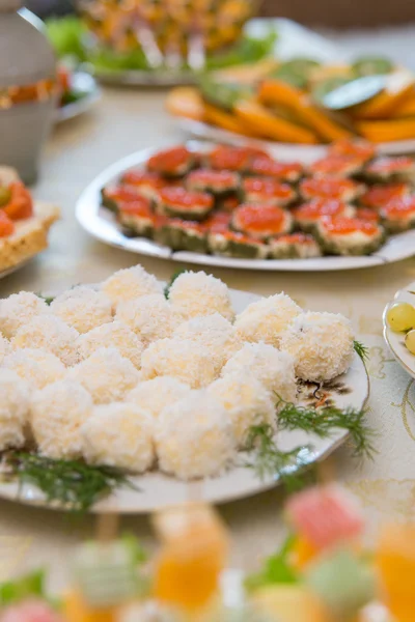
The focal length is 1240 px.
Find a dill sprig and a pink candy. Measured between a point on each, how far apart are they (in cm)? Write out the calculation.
Dill sprig: pixel (66, 479), depth ≈ 50.2 cm
Pink candy: pixel (325, 515), depth ≈ 38.4 cm
Gap in the image plane ≈ 9.3 cm
Depth gap = 50.2 − 38.4 = 11.8 cm
Total distance = √(gap in the image plane² + depth gap²) = √(9.3² + 11.8²) = 15.0 cm
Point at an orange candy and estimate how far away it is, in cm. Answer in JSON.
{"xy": [189, 556], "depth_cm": 37.4}
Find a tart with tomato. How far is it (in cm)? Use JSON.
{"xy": [349, 235], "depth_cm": 75.7}
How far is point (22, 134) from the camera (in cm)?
91.6
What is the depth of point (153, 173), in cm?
89.5
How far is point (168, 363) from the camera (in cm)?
56.0
